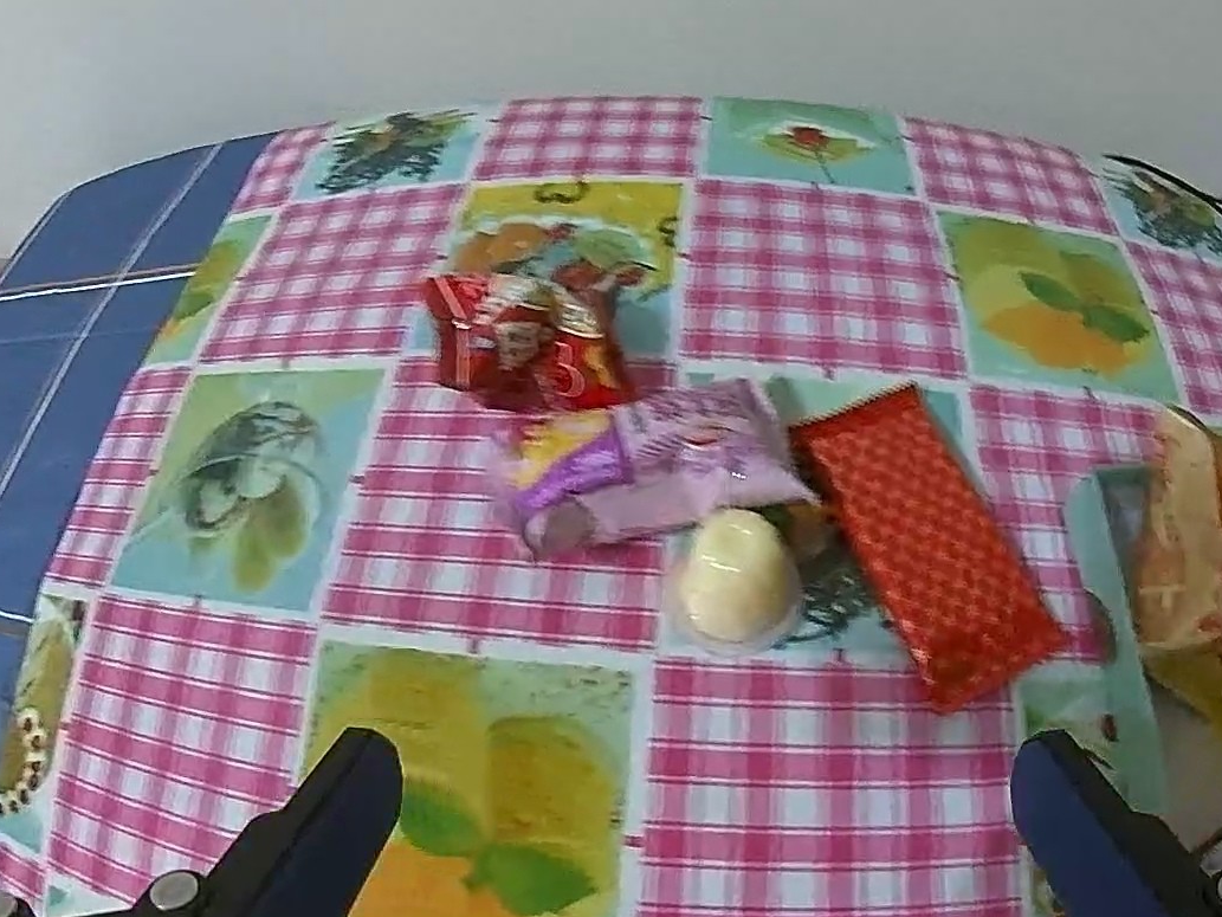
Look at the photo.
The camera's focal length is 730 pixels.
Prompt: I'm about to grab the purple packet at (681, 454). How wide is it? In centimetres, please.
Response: Somewhere near 4.4 centimetres.

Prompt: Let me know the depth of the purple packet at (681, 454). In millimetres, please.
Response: That's 232 millimetres.

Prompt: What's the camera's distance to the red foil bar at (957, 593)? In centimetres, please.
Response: That's 23.9 centimetres.

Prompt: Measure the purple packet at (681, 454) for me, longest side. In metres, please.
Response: Probably 0.098 metres.

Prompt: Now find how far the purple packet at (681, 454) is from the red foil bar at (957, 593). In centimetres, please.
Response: About 10.5 centimetres.

